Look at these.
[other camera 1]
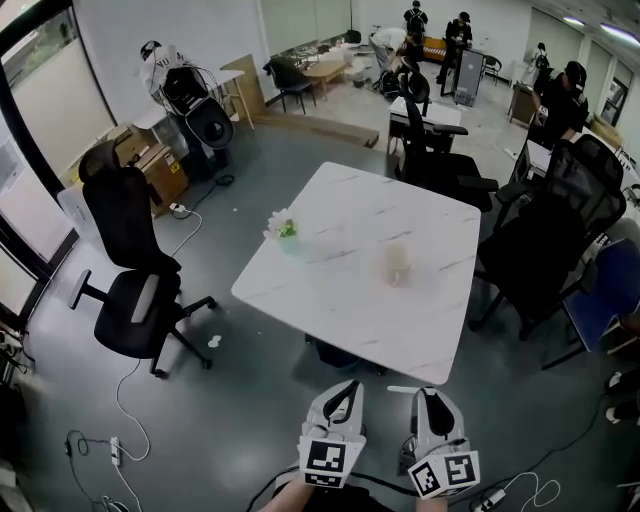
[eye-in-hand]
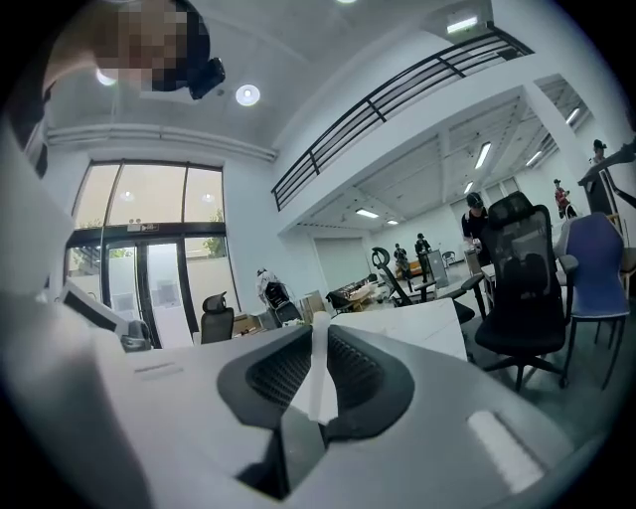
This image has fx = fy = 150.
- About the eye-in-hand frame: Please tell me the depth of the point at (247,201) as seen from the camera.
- ~10.9 ft
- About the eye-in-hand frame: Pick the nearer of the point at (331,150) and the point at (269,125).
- The point at (331,150)
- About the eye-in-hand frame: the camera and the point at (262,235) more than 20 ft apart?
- No
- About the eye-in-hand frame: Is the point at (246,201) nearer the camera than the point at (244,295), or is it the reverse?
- The point at (244,295)
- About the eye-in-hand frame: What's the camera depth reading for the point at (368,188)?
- ~9.9 ft
